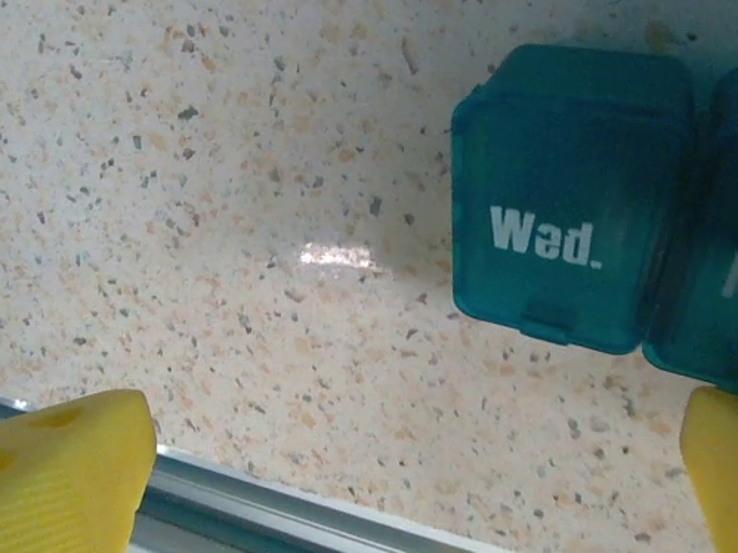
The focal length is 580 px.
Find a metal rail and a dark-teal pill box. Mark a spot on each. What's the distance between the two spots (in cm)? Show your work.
Metal rail: at (272, 501), depth ≈ 15.3 cm
Dark-teal pill box: at (642, 221), depth ≈ 7.3 cm
Gap across the image ≈ 10.1 cm
Depth gap = 15.3 - 7.3 = 8.0 cm
Distance = √(gap across the image² + depth gap²) = √(10.1² + 8.0²) = 12.9 cm
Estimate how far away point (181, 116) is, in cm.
12.8
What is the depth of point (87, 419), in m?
0.078
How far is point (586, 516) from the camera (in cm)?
11.5
